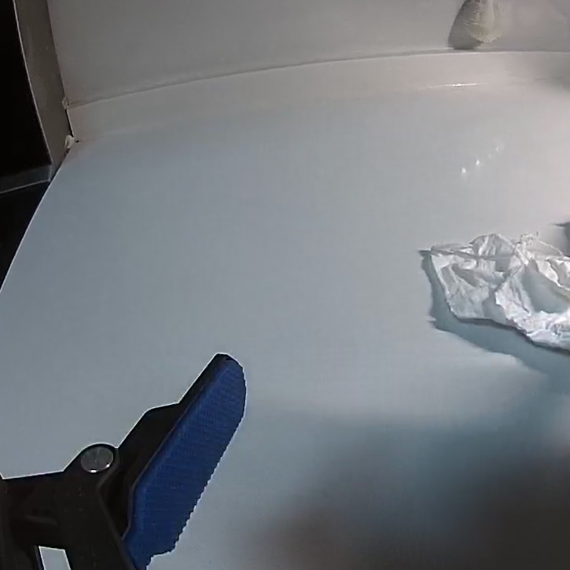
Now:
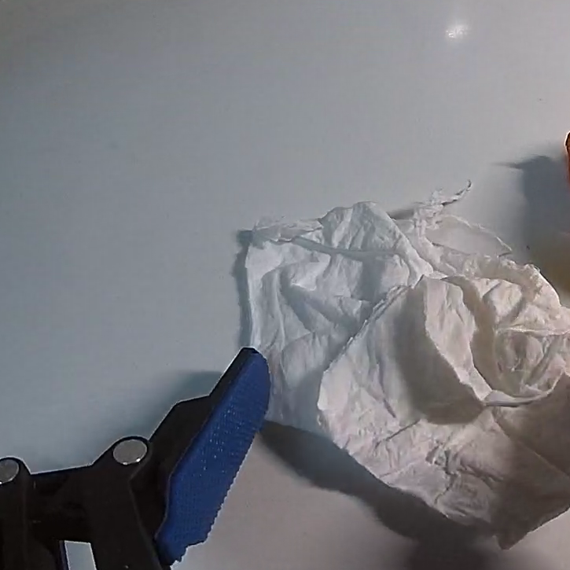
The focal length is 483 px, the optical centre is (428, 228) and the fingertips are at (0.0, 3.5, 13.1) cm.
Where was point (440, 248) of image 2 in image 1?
[533, 253]
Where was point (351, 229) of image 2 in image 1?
[488, 246]
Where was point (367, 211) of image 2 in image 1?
[496, 237]
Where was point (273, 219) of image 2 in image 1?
[443, 243]
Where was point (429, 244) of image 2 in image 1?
[528, 251]
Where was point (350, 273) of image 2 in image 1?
[490, 265]
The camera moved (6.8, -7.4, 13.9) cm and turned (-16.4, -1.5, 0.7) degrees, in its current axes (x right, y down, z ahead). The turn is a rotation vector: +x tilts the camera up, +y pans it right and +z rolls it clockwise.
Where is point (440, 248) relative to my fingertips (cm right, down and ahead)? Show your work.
Same point in image 1: (533, 253)
Lens distortion: small
Corrected for the turn = (533, 253) rotated by (16.4, 1.5, -0.7) degrees = (549, 111)
Shift in y = 111 - 248 = -137 px
Pixels from centre = 111 - 228 = -117 px
Depth = (focal length * move down - pixels from centre * move ahead) / shift = (483 * (-7.4) - (-117) * 13.9) / (-137) = (-3574.2 - (-1626.3)) / (-137) = -1947.9 / (-137) = 14.2 cm
Right of the camera = (x - centre x) * depth / focal length = (440 - 428) * 14.2 / 483 = 0.4 cm
Down from the camera = (y - centre y) * depth / focal length = (248 - 228) * 14.2 / 483 = 0.6 cm
From the fingertips = (right, down, depth) - fingertips = (0.4, 0.6, 14.2) - (0.0, 3.5, 13.1) = (0.4, -2.9, 1.1) cm
Would closing now pinch that exact spot? no
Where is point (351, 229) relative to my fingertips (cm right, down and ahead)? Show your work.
Same point in image 1: (488, 246)
Lens distortion: small
Corrected for the turn = (488, 246) rotated by (16.4, 1.5, -0.7) degrees = (502, 104)
Shift in x = 502 - 351 = 151 px
Pixels from centre = 502 - 428 = 74 px
Depth = (focal length * move right - pixels from centre * move ahead) / shift = (483 * 6.8 - 74 * 13.9) / 151 = (3284.4 - 1028.6) / 151 = 2255.8 / 151 = 14.9 cm
Right of the camera = (x - centre x) * depth / focal length = (351 - 428) * 14.9 / 483 = -2.4 cm
Down from the camera = (y - centre y) * depth / focal length = (229 - 228) * 14.9 / 483 = 0.0 cm
From the fingertips = (right, down, depth) - fingertips = (-2.4, 0.0, 14.9) - (0.0, 3.5, 13.1) = (-2.4, -3.5, 1.8) cm
Would closing now pinch that exact spot? no
